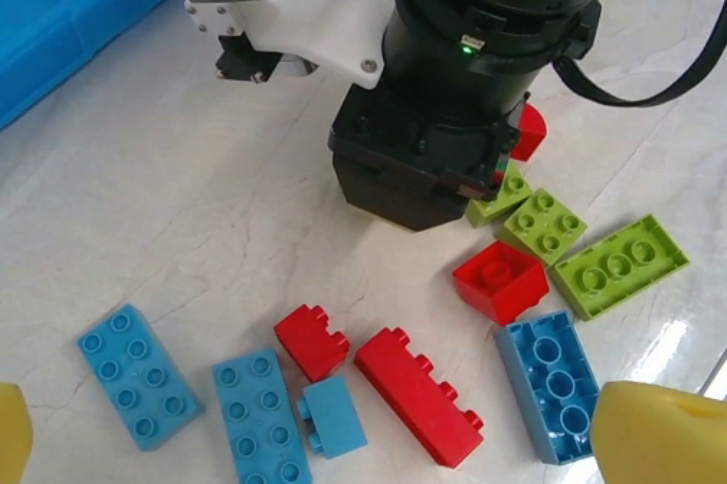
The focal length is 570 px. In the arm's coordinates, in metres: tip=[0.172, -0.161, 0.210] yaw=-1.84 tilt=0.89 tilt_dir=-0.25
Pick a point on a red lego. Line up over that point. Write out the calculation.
Red lego: at (421, 402)
Where the gripper would land: (317, 442)
Offset right in the picture ≈ 0.046 m
Offset up in the picture ≈ 0.016 m
Picture right, in the arm's axes = (cos(yaw), sin(yaw)) = (cos(-1.84), sin(-1.84)) = (-0.266, -0.964)
Picture up, in the arm's axes = (-sin(yaw), cos(yaw)) = (0.964, -0.266)
Move = offset right * picture right + offset up * picture up = 0.046 * (-0.266, -0.964) + 0.016 * (0.964, -0.266) = (0.003, -0.049) m
New position = tip + move = (0.172, -0.161) + (0.003, -0.049) = (0.175, -0.210) m
Length of the move = sqrt(0.003^2 + (-0.049)^2) = 0.049 m
Lined up to begin with (within 0.02 m)? 0.049 >= 0.02, so no
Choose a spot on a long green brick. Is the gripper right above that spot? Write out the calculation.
Long green brick: at (638, 255)
Where the gripper would land: (317, 442)
Offset right in the picture ≈ 0.171 m
Offset up in the picture ≈ 0.090 m
Picture right, in the arm's axes = (cos(yaw), sin(yaw)) = (cos(-1.84), sin(-1.84)) = (-0.266, -0.964)
Picture up, in the arm's axes = (-sin(yaw), cos(yaw)) = (0.964, -0.266)
Move = offset right * picture right + offset up * picture up = 0.171 * (-0.266, -0.964) + 0.090 * (0.964, -0.266) = (0.041, -0.189) m
New position = tip + move = (0.172, -0.161) + (0.041, -0.189) = (0.213, -0.350) m
Length of the move = sqrt(0.041^2 + (-0.189)^2) = 0.193 m
Lined up (within 0.02 m)? 0.193 >= 0.02, so no
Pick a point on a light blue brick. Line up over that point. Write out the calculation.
Light blue brick: at (148, 392)
Where the gripper would land: (317, 442)
Offset right in the picture ≈ -0.079 m
Offset up in the picture ≈ 0.022 m
Picture right, in the arm's axes = (cos(yaw), sin(yaw)) = (cos(-1.84), sin(-1.84)) = (-0.266, -0.964)
Picture up, in the arm's axes = (-sin(yaw), cos(yaw)) = (0.964, -0.266)
Move = offset right * picture right + offset up * picture up = -0.079 * (-0.266, -0.964) + 0.022 * (0.964, -0.266) = (0.042, 0.070) m
New position = tip + move = (0.172, -0.161) + (0.042, 0.070) = (0.214, -0.091) m
Length of the move = sqrt(0.042^2 + 0.070^2) = 0.082 m
Lined up to begin with (within 0.02 m)? 0.082 >= 0.02, so no
